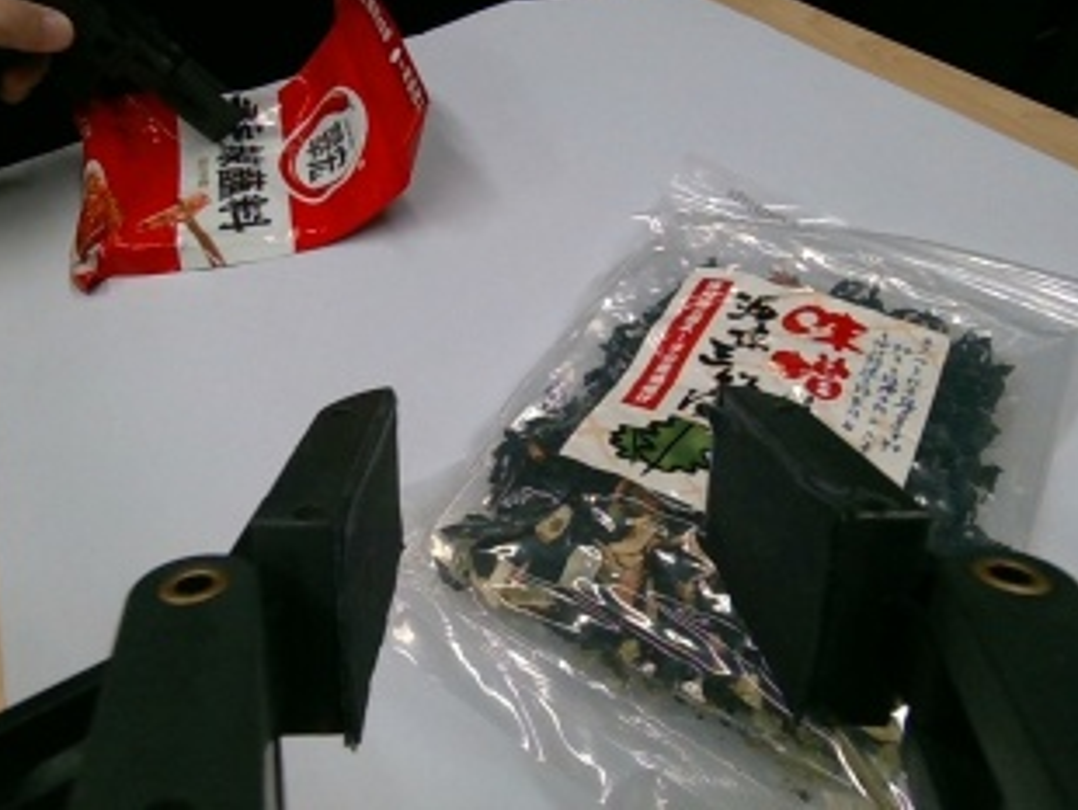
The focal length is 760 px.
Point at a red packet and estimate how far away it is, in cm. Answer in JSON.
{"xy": [192, 203], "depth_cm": 40.3}
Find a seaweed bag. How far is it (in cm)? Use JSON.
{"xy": [937, 345], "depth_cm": 27.4}
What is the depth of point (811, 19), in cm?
53.2
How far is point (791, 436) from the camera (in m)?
0.085
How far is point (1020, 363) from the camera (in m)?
0.272
